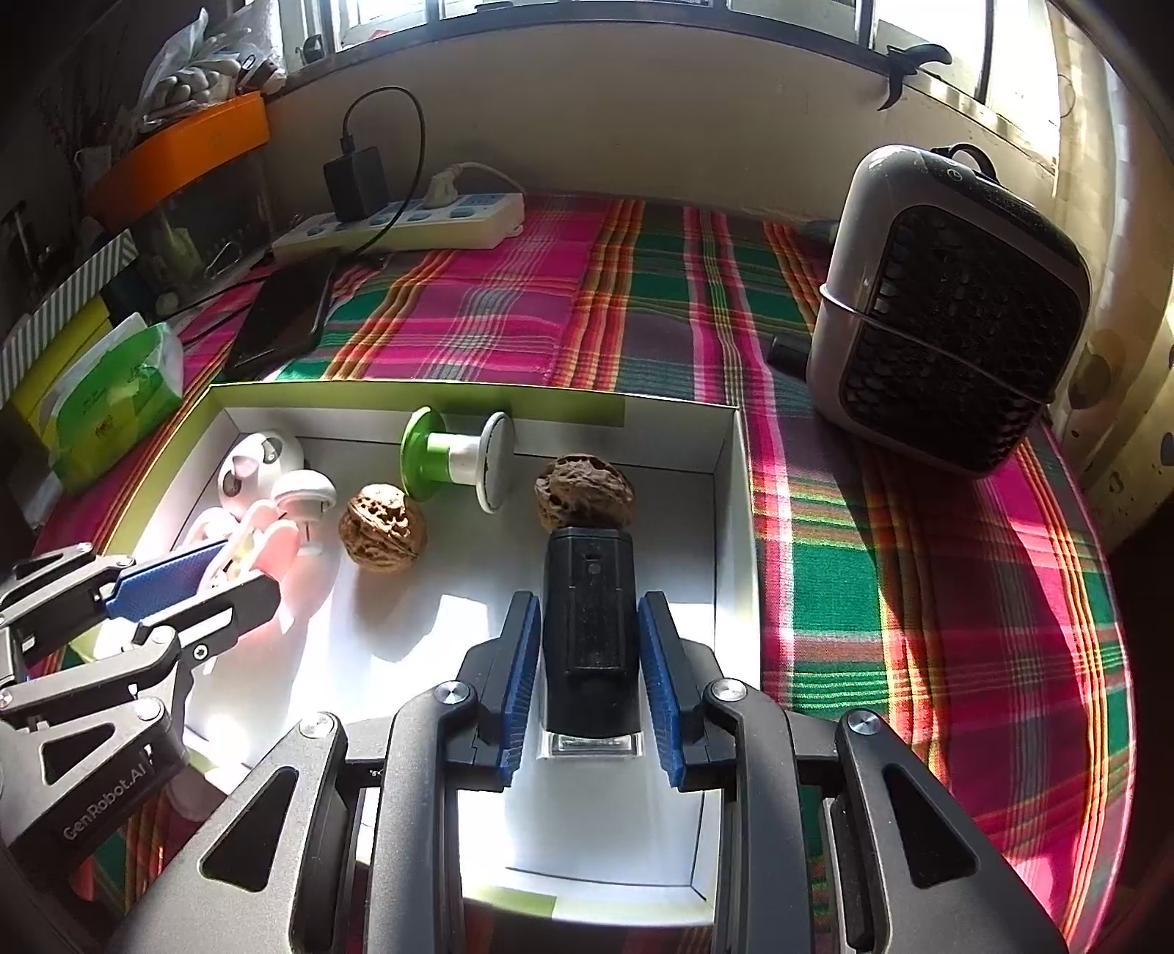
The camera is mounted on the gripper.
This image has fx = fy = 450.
1. Looking at the picture, what's the actual width of the walnut @ (585, 490) (inches)? Tell me briefly.
Width-wise, the walnut @ (585, 490) comes in at 1.2 in.
